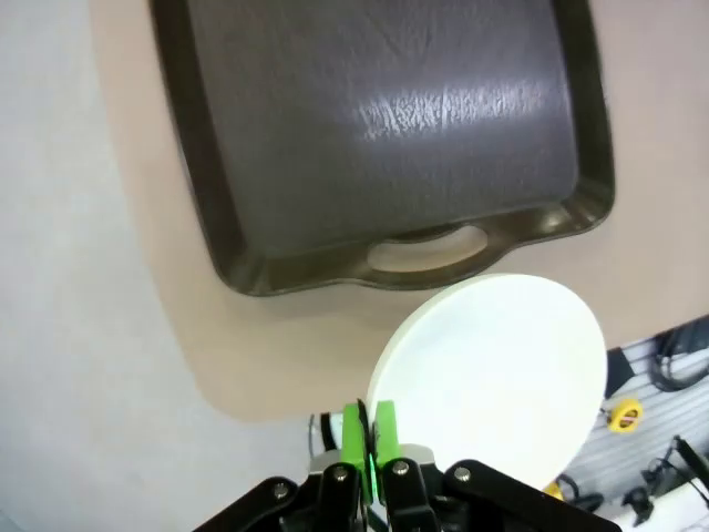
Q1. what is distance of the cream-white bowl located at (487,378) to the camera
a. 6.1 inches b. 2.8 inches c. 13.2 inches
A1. a

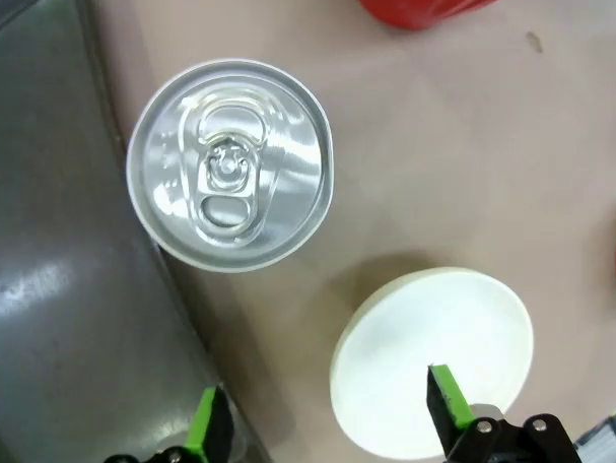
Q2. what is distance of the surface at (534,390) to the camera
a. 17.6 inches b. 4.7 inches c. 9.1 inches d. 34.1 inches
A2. c

